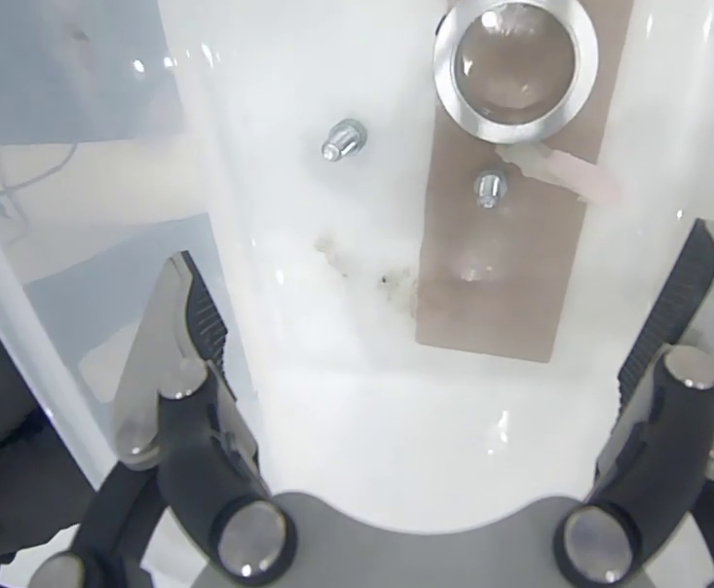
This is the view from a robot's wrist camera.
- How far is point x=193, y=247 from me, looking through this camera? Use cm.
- ~21.5 centimetres
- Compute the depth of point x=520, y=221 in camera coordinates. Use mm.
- ~173 millimetres
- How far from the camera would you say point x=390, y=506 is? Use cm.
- ~31.3 centimetres
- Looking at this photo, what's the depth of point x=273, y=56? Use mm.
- ~157 millimetres
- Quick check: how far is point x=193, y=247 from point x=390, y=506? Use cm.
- ~20.6 centimetres
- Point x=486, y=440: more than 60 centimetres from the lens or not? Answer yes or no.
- no
